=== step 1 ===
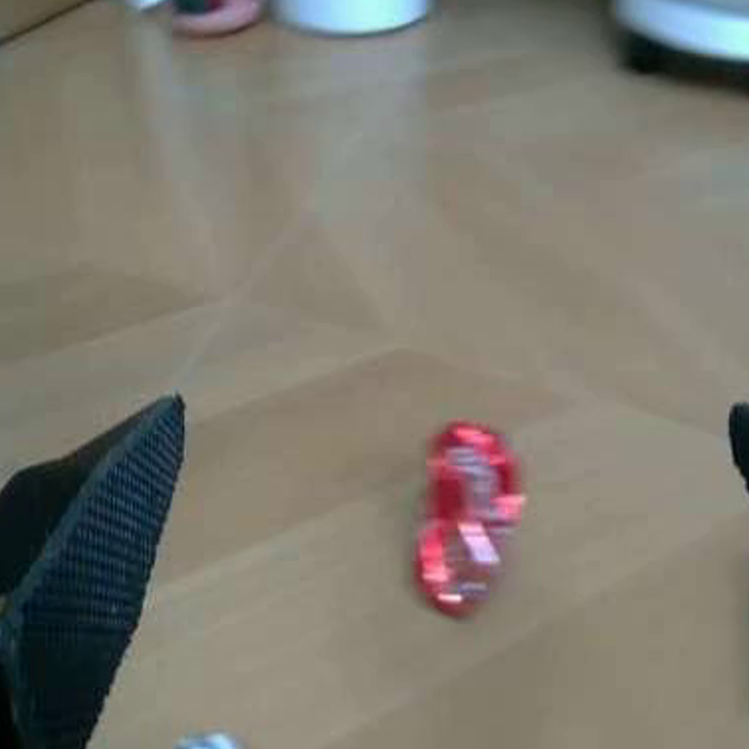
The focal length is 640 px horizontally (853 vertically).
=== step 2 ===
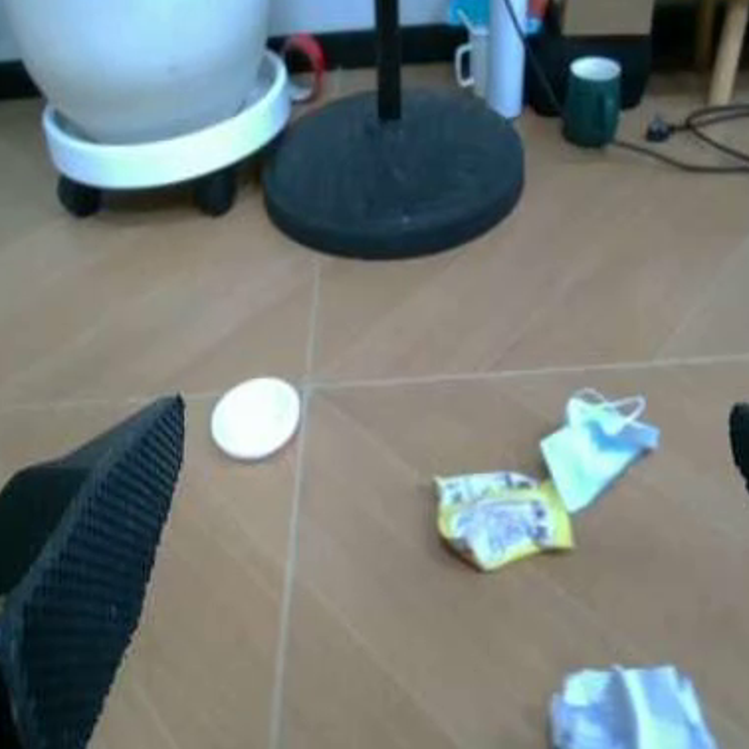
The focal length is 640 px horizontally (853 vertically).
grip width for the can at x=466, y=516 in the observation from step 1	7.0 centimetres.
